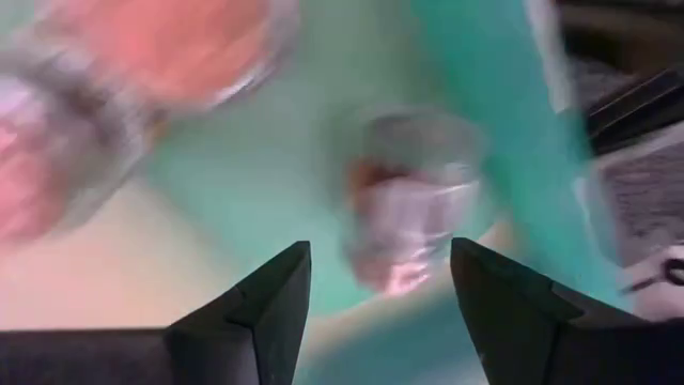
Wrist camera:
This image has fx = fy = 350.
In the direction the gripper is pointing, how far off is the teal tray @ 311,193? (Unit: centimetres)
Roughly 3.4 cm
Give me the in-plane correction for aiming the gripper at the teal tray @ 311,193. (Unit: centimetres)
Left: 2.3 cm, then up: 0.7 cm
